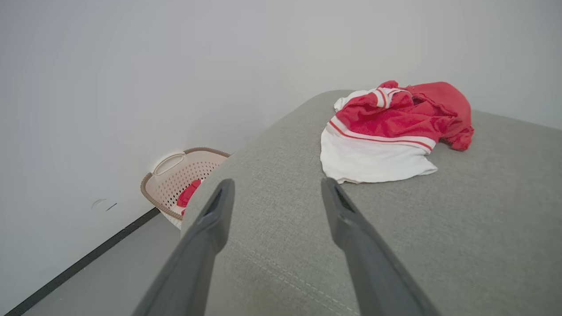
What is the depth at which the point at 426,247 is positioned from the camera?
0.211 meters

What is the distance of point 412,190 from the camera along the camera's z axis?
25.8 centimetres

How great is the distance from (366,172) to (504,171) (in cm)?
17.3

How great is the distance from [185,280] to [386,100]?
0.330 meters

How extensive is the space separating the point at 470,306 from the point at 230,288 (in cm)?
21.0

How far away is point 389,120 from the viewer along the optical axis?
0.329m

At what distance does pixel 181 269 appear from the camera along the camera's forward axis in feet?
0.208

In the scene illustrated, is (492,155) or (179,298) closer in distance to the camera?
(179,298)

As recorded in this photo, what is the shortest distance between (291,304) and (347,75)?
65.0 centimetres

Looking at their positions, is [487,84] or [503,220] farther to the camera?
[487,84]

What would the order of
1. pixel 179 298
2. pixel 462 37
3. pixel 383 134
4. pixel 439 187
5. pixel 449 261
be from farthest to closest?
pixel 462 37 > pixel 383 134 > pixel 439 187 > pixel 449 261 > pixel 179 298

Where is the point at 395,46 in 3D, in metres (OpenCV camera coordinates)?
(0.306, -0.298, 0.572)

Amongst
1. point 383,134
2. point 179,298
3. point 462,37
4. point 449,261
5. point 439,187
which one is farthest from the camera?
point 462,37

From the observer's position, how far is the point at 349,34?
617mm

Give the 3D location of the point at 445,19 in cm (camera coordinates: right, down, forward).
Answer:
(38.8, -32.7, 49.2)

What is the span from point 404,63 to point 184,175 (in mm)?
804

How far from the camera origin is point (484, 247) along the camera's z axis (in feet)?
0.665

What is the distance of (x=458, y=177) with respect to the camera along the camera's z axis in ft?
0.871

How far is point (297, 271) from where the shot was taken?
0.682ft

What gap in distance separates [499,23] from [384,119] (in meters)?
0.414

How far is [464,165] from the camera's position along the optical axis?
0.280 m

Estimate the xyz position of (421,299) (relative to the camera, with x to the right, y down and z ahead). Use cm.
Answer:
(3.4, 3.5, 5.3)
